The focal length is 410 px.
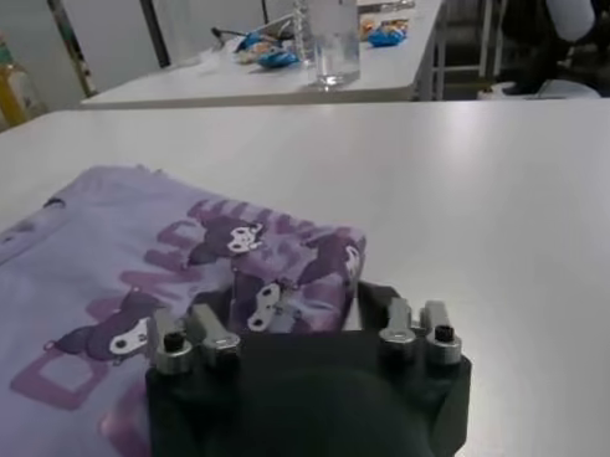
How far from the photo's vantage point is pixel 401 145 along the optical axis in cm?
40.1

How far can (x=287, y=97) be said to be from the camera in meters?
0.615

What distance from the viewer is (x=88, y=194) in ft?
1.091

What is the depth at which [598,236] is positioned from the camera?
0.828 ft

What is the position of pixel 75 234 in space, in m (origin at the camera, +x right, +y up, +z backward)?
(-0.156, -0.004, -0.280)

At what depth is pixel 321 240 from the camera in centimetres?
24.8

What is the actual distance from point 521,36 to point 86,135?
8.659ft

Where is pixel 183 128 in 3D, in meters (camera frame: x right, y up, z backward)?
(-0.157, 0.129, -0.534)

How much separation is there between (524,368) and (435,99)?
3016 millimetres

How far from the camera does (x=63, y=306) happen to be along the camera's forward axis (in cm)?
22.4

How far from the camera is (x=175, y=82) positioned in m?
0.797

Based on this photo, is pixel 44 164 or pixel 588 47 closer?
pixel 44 164

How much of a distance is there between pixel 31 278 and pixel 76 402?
0.108m

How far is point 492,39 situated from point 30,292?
395.7cm

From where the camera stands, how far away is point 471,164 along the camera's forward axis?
1.151 ft

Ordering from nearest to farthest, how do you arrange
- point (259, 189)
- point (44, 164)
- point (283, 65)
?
point (259, 189) → point (44, 164) → point (283, 65)

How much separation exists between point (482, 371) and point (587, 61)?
3.908 m

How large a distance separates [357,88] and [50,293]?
0.477 m

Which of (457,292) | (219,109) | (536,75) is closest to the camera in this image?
(457,292)

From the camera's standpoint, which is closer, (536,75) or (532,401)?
(532,401)

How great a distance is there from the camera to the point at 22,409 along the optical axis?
0.564ft

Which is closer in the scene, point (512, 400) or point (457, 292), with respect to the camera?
point (512, 400)

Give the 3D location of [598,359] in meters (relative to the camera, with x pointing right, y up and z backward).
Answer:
(0.133, -0.059, -0.182)
